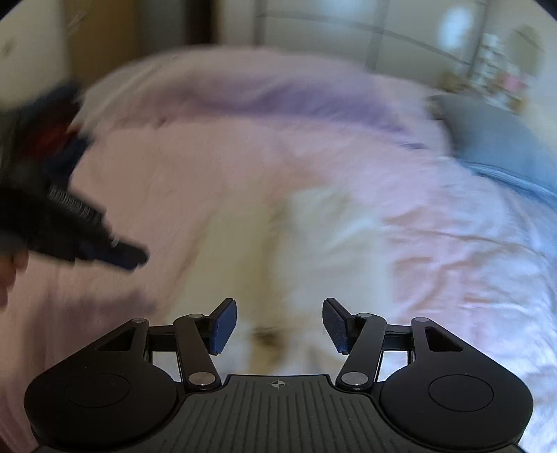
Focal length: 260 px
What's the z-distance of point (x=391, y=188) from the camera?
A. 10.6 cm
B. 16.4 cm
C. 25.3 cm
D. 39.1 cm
D

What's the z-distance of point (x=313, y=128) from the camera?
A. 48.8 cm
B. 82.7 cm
A

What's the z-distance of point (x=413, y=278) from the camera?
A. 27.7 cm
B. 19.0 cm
A

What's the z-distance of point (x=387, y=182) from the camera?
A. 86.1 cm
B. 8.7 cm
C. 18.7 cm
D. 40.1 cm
D

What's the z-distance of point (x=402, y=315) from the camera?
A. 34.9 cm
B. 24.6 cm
B

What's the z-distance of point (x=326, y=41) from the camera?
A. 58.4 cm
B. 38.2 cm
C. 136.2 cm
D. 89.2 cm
C

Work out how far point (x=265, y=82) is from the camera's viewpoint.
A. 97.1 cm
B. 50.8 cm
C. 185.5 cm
B

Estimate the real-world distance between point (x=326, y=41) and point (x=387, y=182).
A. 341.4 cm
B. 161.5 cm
B

